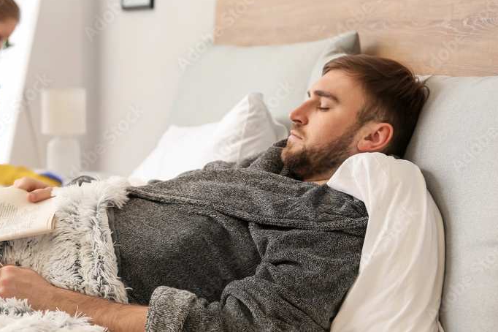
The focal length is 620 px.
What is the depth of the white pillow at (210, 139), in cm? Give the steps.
Endpoints: (130, 178), (273, 118)
True size ≈ 38.1 cm
Size in pixels = sqrt((273 - 130)^2 + (178 - 118)^2) = 155 px
Distance = focal length * true size / size in pixels = 620 * 38.1 / 155 = 152.4 cm
